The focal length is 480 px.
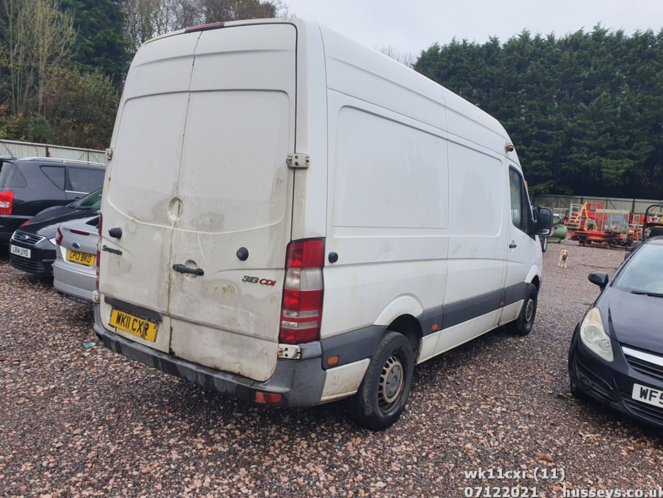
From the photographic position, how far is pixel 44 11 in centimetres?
2037

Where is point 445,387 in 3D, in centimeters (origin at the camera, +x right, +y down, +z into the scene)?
(100, 122, 417)

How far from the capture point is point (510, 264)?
17.0ft

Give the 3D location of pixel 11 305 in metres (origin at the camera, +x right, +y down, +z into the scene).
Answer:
(-3.92, 0.69, 5.83)

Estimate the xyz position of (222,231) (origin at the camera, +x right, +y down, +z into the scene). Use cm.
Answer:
(-64, -10, 281)

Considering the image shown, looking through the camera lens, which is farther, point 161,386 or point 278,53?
point 161,386

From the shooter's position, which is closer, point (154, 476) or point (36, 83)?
point (154, 476)

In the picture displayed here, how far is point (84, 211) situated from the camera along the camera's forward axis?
6703mm

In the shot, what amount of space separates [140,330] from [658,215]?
3072mm

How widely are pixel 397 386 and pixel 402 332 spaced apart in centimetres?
40

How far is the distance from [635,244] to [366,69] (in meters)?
3.37

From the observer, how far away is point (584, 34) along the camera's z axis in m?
1.86

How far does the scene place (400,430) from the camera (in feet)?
11.1

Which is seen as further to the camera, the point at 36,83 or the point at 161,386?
the point at 36,83

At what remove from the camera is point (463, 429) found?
343 cm

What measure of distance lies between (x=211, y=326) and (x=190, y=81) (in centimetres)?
154

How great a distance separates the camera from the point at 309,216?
262 centimetres

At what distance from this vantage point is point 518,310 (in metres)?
5.63

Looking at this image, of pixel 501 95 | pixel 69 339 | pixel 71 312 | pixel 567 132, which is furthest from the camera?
pixel 501 95

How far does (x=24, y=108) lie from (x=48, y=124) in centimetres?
207

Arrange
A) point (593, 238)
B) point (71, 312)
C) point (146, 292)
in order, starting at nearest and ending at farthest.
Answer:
point (146, 292), point (71, 312), point (593, 238)

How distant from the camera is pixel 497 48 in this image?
25.0m

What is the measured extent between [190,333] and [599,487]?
2.61 meters
